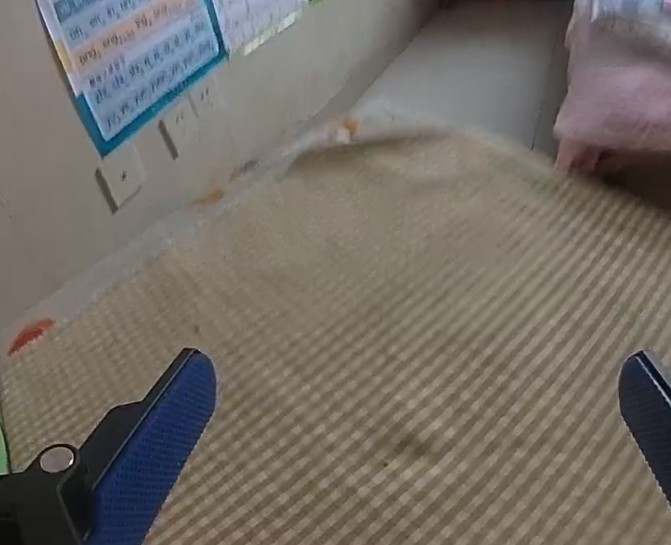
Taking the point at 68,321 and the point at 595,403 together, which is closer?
the point at 595,403

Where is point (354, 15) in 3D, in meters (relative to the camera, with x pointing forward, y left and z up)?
(1.441, -0.040, 0.807)

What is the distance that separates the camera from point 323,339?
0.352 metres

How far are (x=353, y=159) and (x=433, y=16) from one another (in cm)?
189.9

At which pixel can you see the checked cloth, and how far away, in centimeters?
(433,386), 30.5 centimeters

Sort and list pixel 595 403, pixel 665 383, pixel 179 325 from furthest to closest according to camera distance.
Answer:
pixel 179 325 → pixel 595 403 → pixel 665 383

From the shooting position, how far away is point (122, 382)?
364 millimetres

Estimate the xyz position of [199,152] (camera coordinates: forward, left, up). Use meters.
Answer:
(1.003, 0.289, 0.243)

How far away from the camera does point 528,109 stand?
134.9 centimetres

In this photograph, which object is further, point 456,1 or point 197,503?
point 456,1

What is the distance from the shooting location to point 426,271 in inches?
14.71

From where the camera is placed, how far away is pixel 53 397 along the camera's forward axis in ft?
1.201

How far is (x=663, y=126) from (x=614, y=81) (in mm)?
97

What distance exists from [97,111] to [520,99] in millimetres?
1199

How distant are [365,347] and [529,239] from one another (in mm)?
154

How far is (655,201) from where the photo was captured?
39.5 cm

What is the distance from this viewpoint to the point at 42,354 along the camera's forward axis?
404 millimetres

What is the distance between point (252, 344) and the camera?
36.3 centimetres
